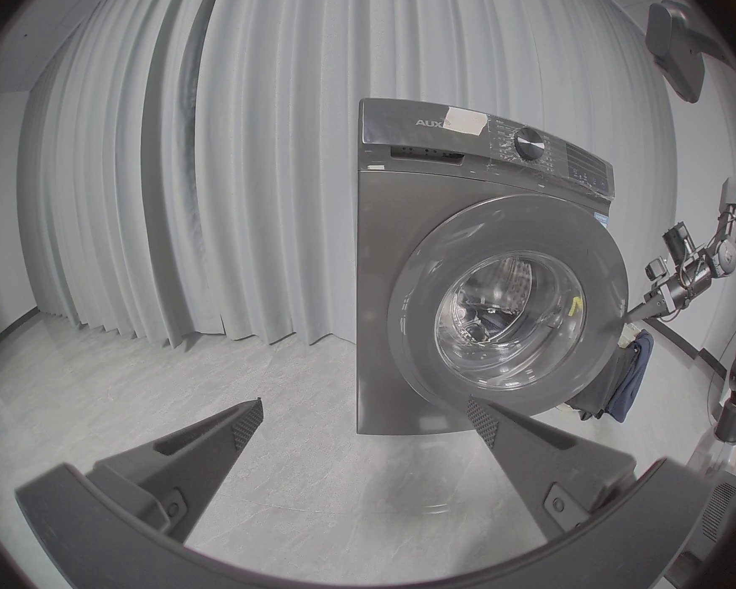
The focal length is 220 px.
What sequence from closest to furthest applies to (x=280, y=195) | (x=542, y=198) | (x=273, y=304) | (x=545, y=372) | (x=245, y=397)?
(x=542, y=198)
(x=545, y=372)
(x=245, y=397)
(x=280, y=195)
(x=273, y=304)

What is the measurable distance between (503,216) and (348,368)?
798mm

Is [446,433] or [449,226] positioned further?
[446,433]

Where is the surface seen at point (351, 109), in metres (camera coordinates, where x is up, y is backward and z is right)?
(0.673, -0.640, -0.055)

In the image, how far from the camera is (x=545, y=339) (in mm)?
427

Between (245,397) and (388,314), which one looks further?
(245,397)

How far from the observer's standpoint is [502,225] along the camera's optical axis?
32.5 cm

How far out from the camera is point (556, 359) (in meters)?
0.431

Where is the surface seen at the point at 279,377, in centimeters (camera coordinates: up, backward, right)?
(-34.1, -82.6, -35.9)

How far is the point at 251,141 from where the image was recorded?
68.5 cm

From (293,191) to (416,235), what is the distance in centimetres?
61.7

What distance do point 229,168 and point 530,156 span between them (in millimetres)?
1013

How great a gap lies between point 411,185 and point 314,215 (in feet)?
2.019

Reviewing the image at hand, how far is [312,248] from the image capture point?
2.909 ft

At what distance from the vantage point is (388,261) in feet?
1.247

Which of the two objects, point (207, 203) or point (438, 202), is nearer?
point (438, 202)

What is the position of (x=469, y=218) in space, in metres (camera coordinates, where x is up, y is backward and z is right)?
(0.120, -0.317, 0.160)

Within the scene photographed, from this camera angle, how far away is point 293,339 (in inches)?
42.16

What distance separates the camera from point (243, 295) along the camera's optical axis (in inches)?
37.69

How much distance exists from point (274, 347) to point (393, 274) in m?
0.843

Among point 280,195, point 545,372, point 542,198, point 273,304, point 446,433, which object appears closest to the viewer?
point 542,198

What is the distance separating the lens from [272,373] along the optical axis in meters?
0.840

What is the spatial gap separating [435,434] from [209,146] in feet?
4.515
